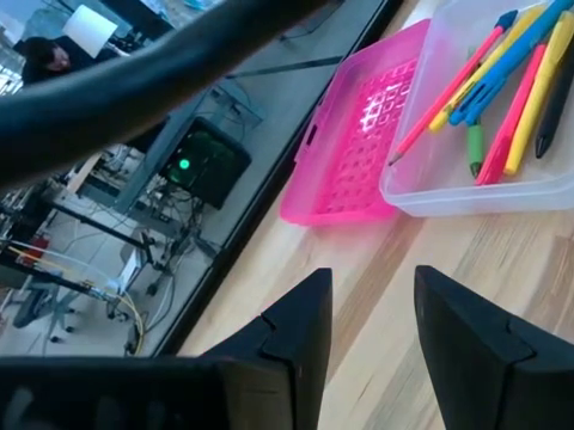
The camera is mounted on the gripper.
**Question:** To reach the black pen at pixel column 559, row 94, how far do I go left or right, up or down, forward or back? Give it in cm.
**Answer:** Right by 13.3cm, up by 4.6cm, forward by 16.8cm.

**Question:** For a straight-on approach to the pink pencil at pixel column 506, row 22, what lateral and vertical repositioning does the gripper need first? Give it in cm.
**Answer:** Right by 12.7cm, up by 10.1cm.

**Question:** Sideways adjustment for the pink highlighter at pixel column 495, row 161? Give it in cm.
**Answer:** Right by 9.1cm.

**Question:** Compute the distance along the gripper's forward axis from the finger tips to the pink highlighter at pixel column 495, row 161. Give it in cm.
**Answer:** 15.4cm.

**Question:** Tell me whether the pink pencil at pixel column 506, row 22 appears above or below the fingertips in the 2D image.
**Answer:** Above.

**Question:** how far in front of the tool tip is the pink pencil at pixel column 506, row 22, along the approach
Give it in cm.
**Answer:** 25.9cm.

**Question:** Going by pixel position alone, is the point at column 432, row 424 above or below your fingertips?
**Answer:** Below.

